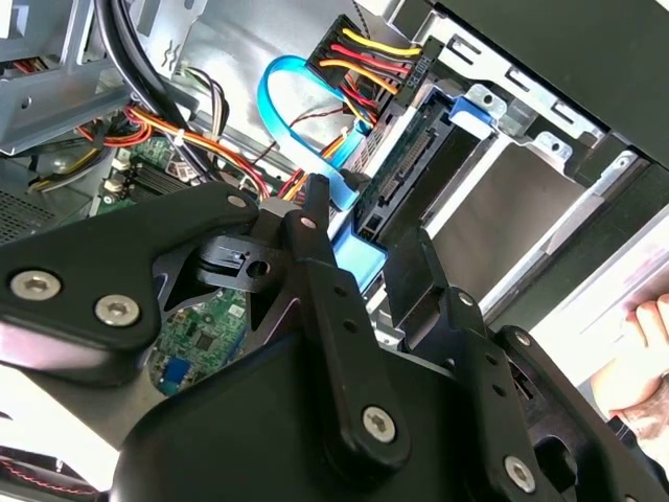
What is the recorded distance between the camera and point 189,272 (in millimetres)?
105

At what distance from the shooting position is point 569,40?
0.443ft

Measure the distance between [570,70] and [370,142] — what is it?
97 millimetres

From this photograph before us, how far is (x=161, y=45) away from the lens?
24.2 cm

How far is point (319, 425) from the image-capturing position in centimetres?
6.6

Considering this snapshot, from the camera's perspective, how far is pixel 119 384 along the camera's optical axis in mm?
65

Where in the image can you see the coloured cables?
(350,58)

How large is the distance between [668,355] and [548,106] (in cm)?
36.5

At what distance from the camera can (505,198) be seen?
0.258 meters

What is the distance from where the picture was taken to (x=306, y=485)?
57 mm

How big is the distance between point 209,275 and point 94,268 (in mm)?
39

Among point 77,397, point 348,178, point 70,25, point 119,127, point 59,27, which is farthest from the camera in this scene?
point 119,127

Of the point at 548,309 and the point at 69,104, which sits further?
the point at 69,104

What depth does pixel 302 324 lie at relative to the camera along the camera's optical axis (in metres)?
0.085

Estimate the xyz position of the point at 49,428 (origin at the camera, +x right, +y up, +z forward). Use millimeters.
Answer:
(-42, -27, 61)

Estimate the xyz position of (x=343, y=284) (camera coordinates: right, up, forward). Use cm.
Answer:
(0.2, -0.8, 9.1)

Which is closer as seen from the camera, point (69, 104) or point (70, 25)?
point (70, 25)
